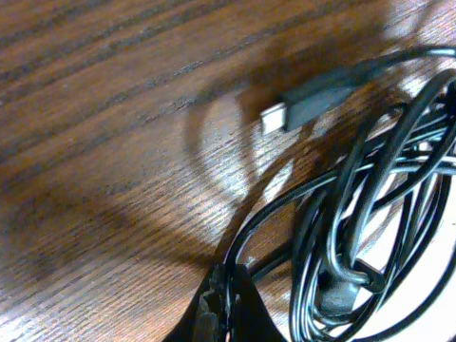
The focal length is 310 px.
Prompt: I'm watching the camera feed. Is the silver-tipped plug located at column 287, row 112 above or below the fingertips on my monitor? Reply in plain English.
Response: The silver-tipped plug located at column 287, row 112 appears above the fingertips in the photo.

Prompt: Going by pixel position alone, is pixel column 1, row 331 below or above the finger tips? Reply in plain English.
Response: Pixel column 1, row 331 appears below the finger tips in the photo.

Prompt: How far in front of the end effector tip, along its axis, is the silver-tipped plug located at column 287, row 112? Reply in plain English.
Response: To be level with the silver-tipped plug located at column 287, row 112, the gripper must still advance 1.6 centimetres.

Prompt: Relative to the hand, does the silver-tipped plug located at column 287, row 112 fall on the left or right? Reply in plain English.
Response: For alignment with the silver-tipped plug located at column 287, row 112, the direction of travel is right.

